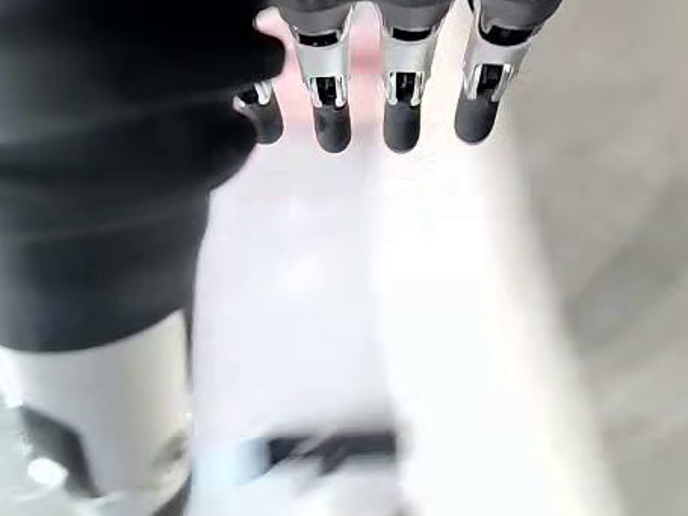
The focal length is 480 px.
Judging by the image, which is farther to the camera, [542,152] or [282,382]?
[282,382]

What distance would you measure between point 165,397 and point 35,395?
0.058ft

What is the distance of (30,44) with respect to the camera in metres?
0.046

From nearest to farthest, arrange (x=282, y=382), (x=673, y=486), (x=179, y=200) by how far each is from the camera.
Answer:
(x=179, y=200) → (x=673, y=486) → (x=282, y=382)

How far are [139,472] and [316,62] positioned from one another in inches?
4.30

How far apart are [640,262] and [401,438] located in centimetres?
44.2

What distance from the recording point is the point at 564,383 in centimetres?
20.7

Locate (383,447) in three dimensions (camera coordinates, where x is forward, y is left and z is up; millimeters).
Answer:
(578, -47, -225)

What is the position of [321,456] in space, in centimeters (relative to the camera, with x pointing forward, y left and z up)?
(62.5, 2.8, -25.3)

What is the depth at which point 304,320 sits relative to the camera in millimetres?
684

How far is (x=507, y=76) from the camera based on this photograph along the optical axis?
142 mm

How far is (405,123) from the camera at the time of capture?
17.3cm

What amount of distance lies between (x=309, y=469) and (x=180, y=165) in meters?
0.644

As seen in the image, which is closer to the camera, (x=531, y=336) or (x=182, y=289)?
(x=182, y=289)

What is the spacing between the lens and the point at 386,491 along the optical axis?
62.7 cm

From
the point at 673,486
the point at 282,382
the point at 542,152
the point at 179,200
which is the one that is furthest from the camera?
the point at 282,382

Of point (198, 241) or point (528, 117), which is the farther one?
point (528, 117)

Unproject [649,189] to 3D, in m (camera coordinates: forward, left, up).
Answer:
(0.227, -0.148, 0.033)

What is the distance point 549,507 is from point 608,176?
157 mm

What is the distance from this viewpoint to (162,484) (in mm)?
90

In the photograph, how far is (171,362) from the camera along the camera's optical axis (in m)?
0.076

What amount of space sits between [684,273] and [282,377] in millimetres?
534

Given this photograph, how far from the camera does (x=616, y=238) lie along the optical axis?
0.221 m
